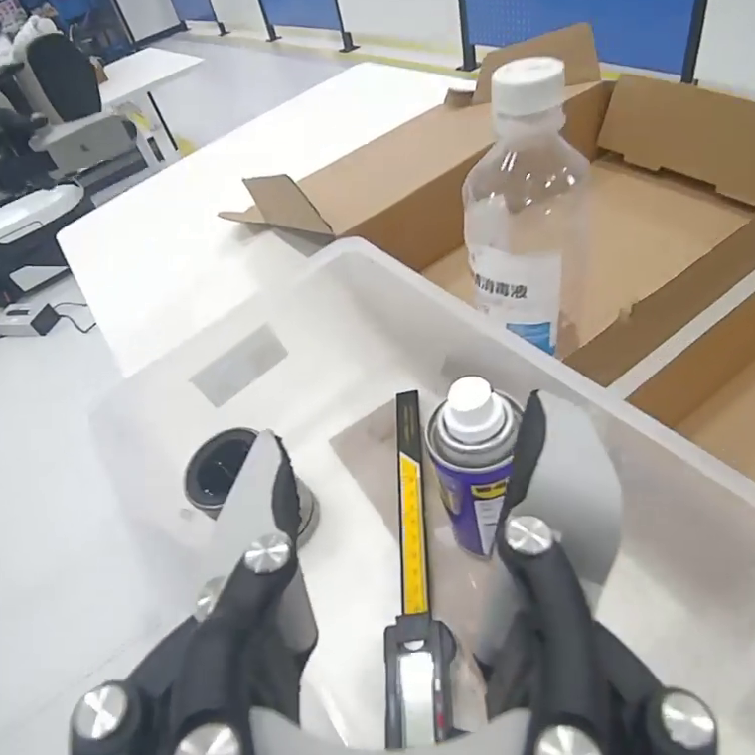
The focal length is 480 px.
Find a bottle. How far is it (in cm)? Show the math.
Pixel: (525, 198)
Edge pixels: (464, 202), (586, 207)
Size in pixels = √((586 - 464)² + (207 - 202)²) = 122 px
Physical size ≈ 5.7 cm
Depth = focal length × physical size / size in pixels = 480 × 5.7 / 122 = 22.4 cm
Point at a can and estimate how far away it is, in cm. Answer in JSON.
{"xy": [472, 430], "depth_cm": 18.4}
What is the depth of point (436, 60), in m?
3.161
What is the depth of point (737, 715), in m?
0.199
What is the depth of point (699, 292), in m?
0.301
